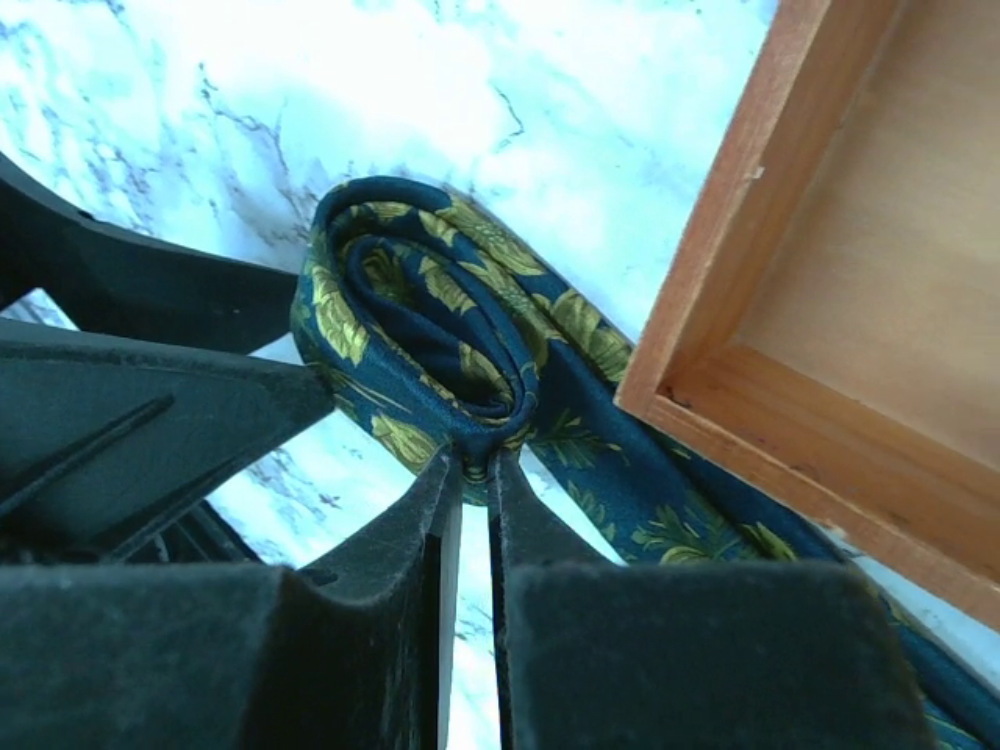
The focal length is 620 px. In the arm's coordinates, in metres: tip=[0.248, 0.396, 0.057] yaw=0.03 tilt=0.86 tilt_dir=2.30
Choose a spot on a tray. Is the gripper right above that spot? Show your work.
Tray: at (817, 352)
Where the gripper would land: (480, 459)
Offset right in the image: about 0.065 m
Offset up in the image: about 0.027 m
Image right, in the arm's axes = (cos(yaw), sin(yaw)) = (cos(0.03), sin(0.03)) = (1.000, 0.030)
Image up, in the arm's axes = (-sin(yaw), cos(yaw)) = (-0.030, 1.000)
Move = offset right * image right + offset up * image up = 0.065 * (1.000, 0.030) + 0.027 * (-0.030, 1.000) = (0.064, 0.029) m
New position = tip + move = (0.248, 0.396) + (0.064, 0.029) = (0.312, 0.425) m
Length of the move = sqrt(0.064^2 + 0.029^2) = 0.070 m
Lined up (within 0.02 m)? 0.070 >= 0.02, so no
